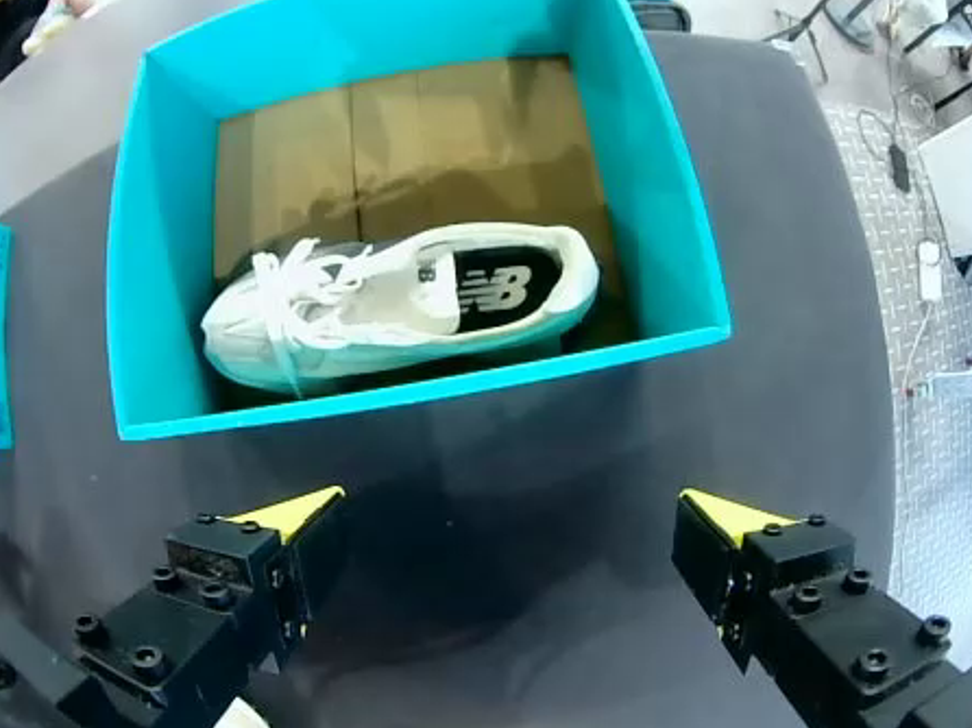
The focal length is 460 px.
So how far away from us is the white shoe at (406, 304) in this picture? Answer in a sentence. Measured from the camera, the white shoe at (406, 304) is 26.1 centimetres away.
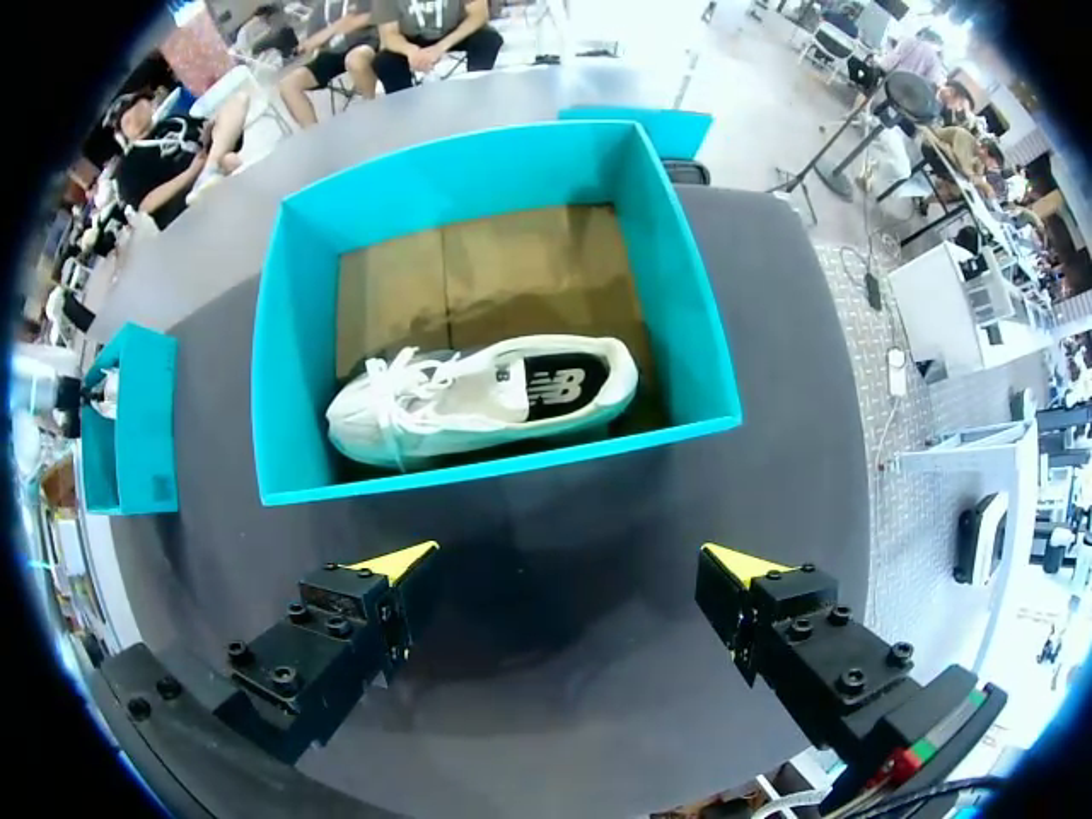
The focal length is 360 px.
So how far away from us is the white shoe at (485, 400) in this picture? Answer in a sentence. Measured from the camera, the white shoe at (485, 400) is 26.2 centimetres away.
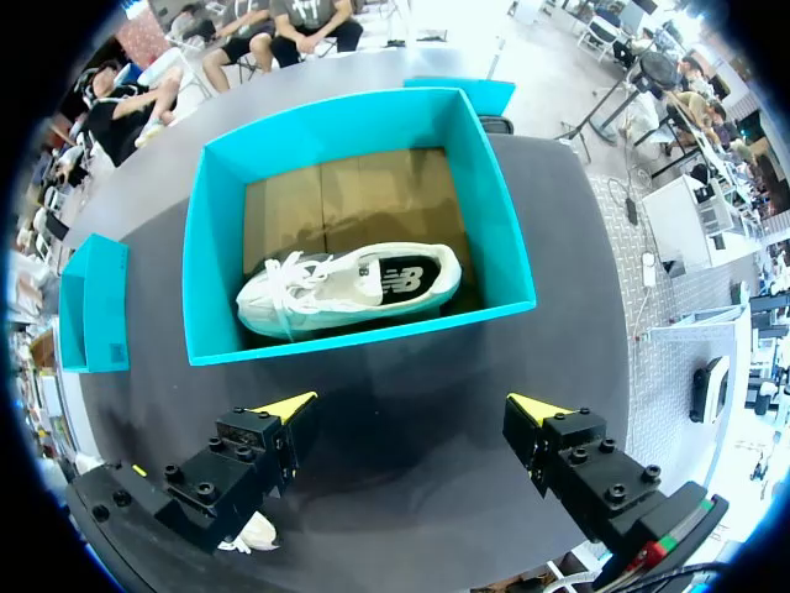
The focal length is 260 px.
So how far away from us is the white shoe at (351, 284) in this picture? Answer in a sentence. Measured from the camera, the white shoe at (351, 284) is 26.2 centimetres away.
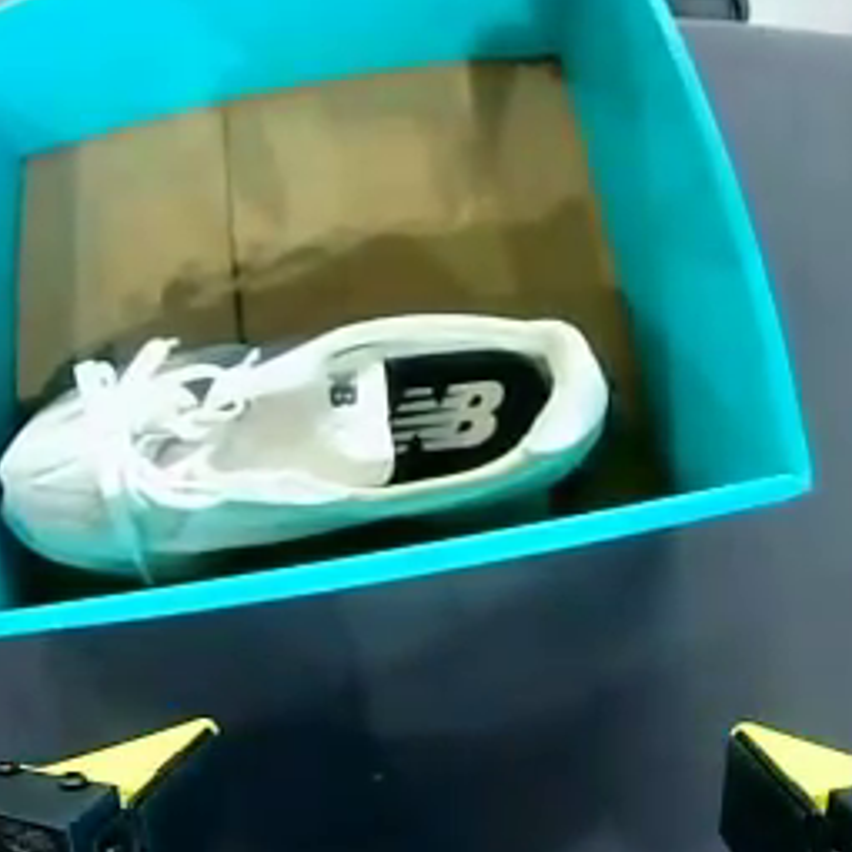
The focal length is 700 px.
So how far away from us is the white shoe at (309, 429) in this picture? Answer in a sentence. Measured from the camera, the white shoe at (309, 429) is 26.2 centimetres away.
